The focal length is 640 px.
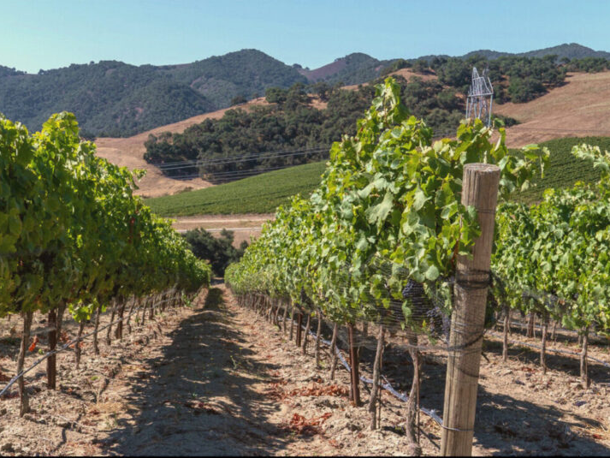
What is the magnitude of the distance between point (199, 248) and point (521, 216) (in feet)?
136

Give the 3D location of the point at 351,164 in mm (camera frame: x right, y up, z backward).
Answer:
(432, 637, -6532)

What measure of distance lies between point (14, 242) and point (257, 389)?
4.72m

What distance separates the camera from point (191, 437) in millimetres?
5201

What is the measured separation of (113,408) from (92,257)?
1.93 metres

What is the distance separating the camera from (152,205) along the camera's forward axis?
70.5 m

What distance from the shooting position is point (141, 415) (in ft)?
20.6

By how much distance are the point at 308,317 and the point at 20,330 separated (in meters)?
7.43

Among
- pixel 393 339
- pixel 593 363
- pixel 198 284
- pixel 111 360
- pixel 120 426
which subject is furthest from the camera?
pixel 198 284

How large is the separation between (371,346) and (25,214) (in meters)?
3.78

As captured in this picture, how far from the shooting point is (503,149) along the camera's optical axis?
14.3 ft

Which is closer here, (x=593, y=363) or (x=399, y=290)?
(x=399, y=290)

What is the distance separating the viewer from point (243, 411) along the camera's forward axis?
6.91 metres

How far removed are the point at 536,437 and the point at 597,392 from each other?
3.62 meters

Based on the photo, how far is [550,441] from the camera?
252 inches

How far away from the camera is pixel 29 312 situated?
5511 mm

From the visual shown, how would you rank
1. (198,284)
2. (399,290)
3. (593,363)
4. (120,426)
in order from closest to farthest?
(399,290)
(120,426)
(593,363)
(198,284)

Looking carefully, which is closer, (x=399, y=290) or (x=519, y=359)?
(x=399, y=290)

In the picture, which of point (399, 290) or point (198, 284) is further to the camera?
point (198, 284)

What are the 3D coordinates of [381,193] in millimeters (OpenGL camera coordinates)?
(599, 292, -5387)

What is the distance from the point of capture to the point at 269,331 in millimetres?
18346

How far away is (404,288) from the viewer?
4930 millimetres

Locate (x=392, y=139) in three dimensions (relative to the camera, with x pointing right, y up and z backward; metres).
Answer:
(0.68, 0.72, -5.41)
